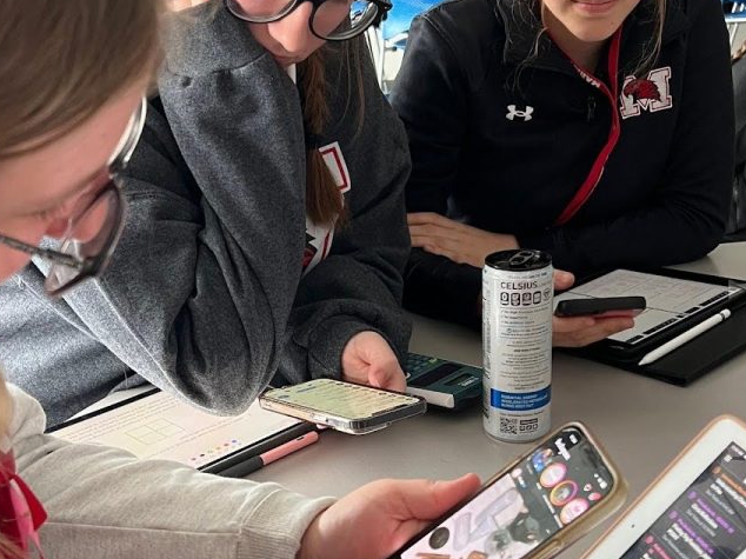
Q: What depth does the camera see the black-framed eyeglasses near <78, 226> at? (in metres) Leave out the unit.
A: 0.687
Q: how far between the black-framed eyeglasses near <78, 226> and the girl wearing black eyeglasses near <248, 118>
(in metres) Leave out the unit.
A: 0.425
